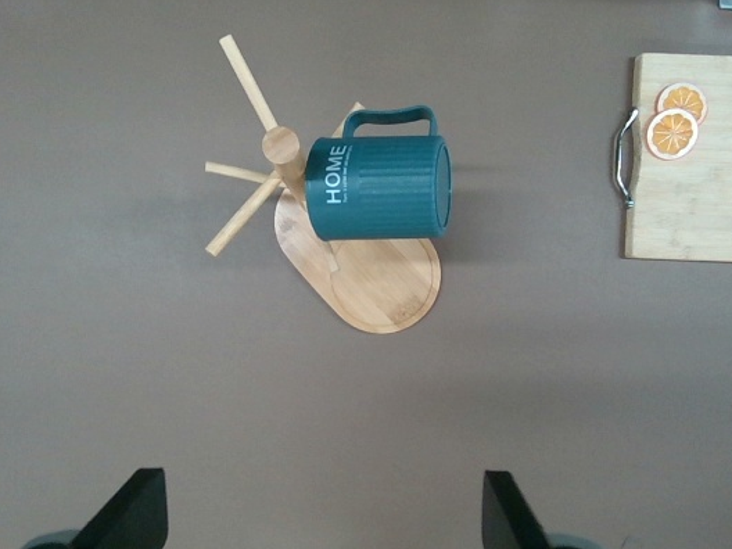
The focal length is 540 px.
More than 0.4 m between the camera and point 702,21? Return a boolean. true
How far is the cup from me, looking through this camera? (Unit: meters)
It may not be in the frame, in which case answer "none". about 0.389 m
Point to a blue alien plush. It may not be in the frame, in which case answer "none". none
